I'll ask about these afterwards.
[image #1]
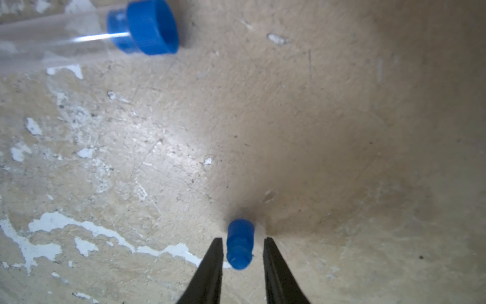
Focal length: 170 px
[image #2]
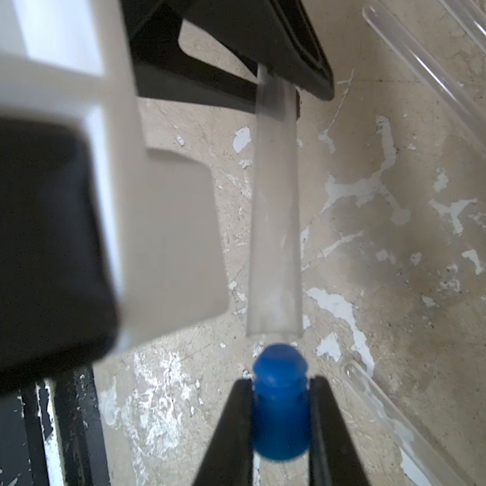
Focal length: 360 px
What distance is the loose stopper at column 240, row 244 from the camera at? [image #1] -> Roughly 9.1 cm.
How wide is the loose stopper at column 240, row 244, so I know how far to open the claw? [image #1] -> Roughly 1.5 cm.
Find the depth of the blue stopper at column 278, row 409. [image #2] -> Roughly 8.3 cm.
